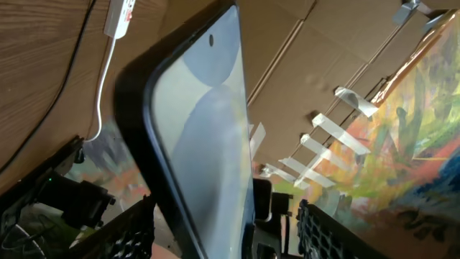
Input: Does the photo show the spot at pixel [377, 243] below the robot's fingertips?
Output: yes
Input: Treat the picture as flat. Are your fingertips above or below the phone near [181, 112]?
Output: below
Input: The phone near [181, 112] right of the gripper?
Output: no
